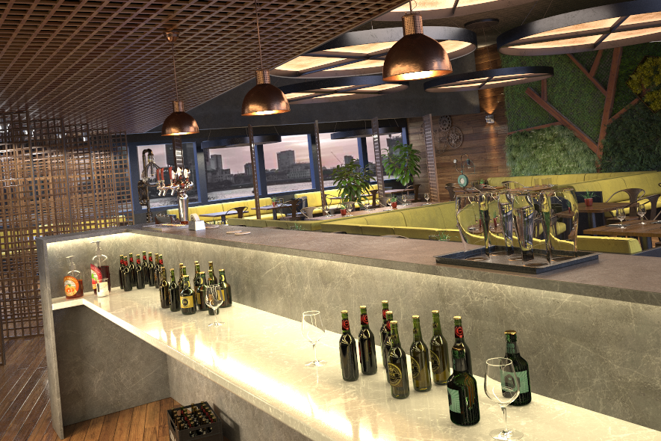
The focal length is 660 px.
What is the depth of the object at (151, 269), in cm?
503.1
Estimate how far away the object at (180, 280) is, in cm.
422.0
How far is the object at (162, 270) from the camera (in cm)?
481.2
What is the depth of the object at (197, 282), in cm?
413.3
